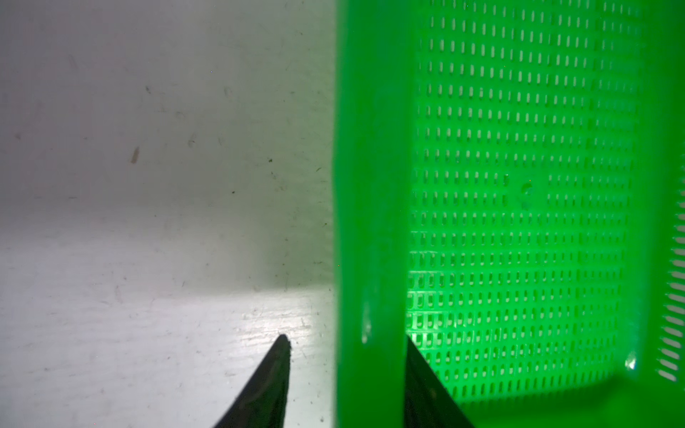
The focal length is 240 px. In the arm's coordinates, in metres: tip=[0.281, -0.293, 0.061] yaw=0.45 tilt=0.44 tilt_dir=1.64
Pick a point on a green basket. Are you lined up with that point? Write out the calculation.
Green basket: at (510, 188)
Where the gripper would land: (339, 347)
Offset right in the image ≈ 0.116 m
Offset up in the image ≈ 0.059 m
Image right, in the arm's axes = (cos(yaw), sin(yaw)) = (cos(0.45), sin(0.45)) = (0.900, 0.435)
Image up, in the arm's axes = (-sin(yaw), cos(yaw)) = (-0.435, 0.900)
Move = offset right * image right + offset up * image up = 0.116 * (0.900, 0.435) + 0.059 * (-0.435, 0.900) = (0.079, 0.104) m
Target = tip + move = (0.281, -0.293) + (0.079, 0.104) = (0.360, -0.189) m
Distance to move = sqrt(0.079^2 + 0.104^2) = 0.131 m
Lined up (within 0.02 m)? 0.131 >= 0.02, so no
